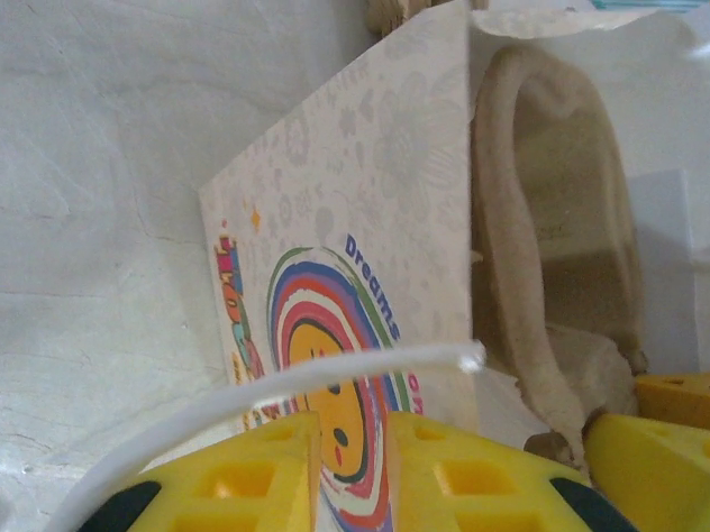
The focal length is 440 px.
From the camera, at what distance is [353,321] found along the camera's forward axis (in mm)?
138

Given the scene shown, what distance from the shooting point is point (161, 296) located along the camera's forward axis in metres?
0.307

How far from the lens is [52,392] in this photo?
273mm

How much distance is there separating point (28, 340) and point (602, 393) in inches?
12.11

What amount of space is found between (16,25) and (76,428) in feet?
0.838

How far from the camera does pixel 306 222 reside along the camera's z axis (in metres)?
0.158

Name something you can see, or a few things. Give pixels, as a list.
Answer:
- white cord [334,374]

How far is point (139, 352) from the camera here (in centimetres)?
29.9

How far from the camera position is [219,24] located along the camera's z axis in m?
0.330

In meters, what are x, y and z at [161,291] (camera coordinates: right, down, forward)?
(-0.136, 0.018, 0.307)

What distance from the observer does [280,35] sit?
354mm

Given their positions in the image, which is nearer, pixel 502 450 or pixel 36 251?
pixel 502 450

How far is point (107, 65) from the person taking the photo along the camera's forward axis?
292 millimetres

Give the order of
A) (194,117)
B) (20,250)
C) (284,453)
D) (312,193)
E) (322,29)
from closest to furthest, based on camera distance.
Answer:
(284,453)
(312,193)
(20,250)
(194,117)
(322,29)

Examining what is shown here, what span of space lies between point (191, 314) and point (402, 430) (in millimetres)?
269

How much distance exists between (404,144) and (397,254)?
0.027 m

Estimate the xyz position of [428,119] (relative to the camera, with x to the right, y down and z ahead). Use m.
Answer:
(0.017, -0.033, 0.100)

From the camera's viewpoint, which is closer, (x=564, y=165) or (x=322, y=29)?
(x=564, y=165)
